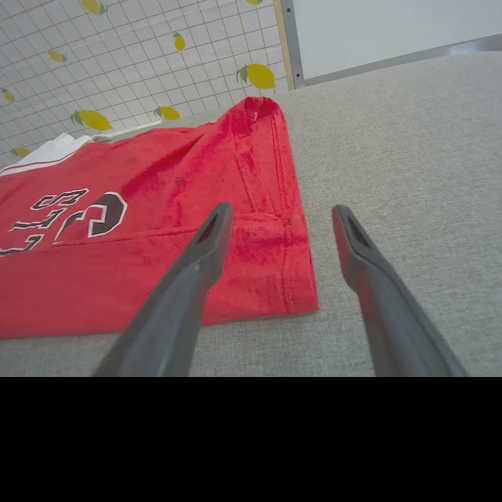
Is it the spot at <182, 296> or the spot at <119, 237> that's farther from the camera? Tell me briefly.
Looks like the spot at <119, 237>.

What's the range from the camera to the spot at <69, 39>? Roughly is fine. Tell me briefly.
Estimated at 76 centimeters.

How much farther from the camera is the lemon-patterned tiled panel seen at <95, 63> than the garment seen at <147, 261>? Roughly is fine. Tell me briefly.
Estimated 61 centimeters.

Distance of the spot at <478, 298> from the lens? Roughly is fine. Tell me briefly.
Approximately 13 centimeters.

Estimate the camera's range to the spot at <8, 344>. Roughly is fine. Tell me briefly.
20 centimeters or so.

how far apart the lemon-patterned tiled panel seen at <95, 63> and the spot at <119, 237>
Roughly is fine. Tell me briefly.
80 centimeters

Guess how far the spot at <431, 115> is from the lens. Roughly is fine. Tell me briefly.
25 centimeters or so.

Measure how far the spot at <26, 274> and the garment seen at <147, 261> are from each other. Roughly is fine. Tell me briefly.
Close to 11 centimeters.

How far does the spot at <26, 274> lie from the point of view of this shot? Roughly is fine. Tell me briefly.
I'd say 23 centimeters.

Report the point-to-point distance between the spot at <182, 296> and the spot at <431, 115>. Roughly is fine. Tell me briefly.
They're about 29 centimeters apart.

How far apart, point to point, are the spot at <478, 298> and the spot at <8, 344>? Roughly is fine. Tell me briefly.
32 centimeters or so.

